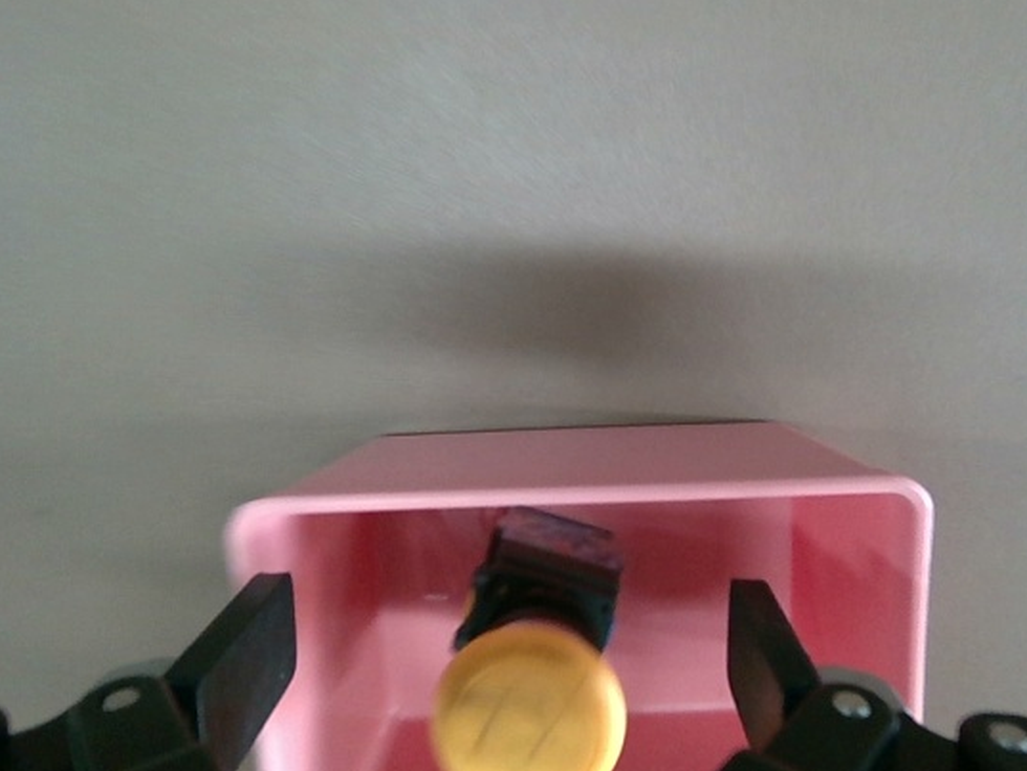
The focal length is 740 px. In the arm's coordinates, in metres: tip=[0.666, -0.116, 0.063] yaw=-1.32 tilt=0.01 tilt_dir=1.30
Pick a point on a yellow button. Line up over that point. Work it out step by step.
Yellow button: at (530, 706)
Going straight down, the gripper lands at: (518, 597)
Offset right in the image ≈ 0.004 m
Offset up in the image ≈ -0.012 m
Image right, in the arm's axes = (cos(yaw), sin(yaw)) = (cos(-1.32), sin(-1.32)) = (0.248, -0.969)
Image up, in the arm's axes = (-sin(yaw), cos(yaw)) = (0.969, 0.248)
Move = offset right · image right + offset up · image up = 0.004 · (0.248, -0.969) + (-0.012) · (0.969, 0.248) = (-0.011, -0.007) m
Goal = tip + move = (0.666, -0.116) + (-0.011, -0.007) = (0.655, -0.123) m
Distance to move = √((-0.011)² + (-0.007)²) = 0.013 m
Lined up already (within 0.02 m)? 0.013 < 0.02, so yes
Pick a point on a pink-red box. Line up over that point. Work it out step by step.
Pink-red box: at (582, 488)
Going straight down, the gripper lands at: (518, 597)
Offset right in the image ≈ 0.015 m
Offset up in the image ≈ 0.026 m
Image right, in the arm's axes = (cos(yaw), sin(yaw)) = (cos(-1.32), sin(-1.32)) = (0.248, -0.969)
Image up, in the arm's axes = (-sin(yaw), cos(yaw)) = (0.969, 0.248)
Move = offset right · image right + offset up · image up = 0.015 · (0.248, -0.969) + 0.026 · (0.969, 0.248) = (0.029, -0.008) m
Goal = tip + move = (0.666, -0.116) + (0.029, -0.008) = (0.695, -0.124) m
Distance to move = √(0.029² + (-0.008)²) = 0.030 m
Lined up already (within 0.02 m)? 0.030 ≥ 0.02, so no
